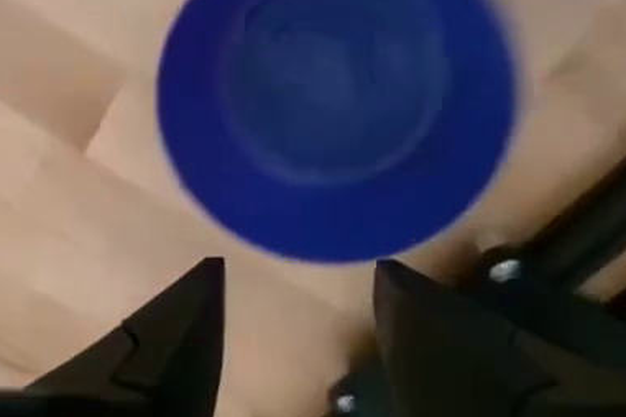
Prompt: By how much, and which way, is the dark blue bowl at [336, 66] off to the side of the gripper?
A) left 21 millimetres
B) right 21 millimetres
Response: B)

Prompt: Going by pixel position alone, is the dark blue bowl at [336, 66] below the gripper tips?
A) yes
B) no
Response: B)

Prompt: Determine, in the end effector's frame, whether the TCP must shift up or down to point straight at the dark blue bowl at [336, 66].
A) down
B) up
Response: B)

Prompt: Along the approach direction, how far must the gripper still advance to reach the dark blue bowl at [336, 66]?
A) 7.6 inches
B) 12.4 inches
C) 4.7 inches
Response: C)

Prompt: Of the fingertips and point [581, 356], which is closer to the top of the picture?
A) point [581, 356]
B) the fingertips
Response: B)

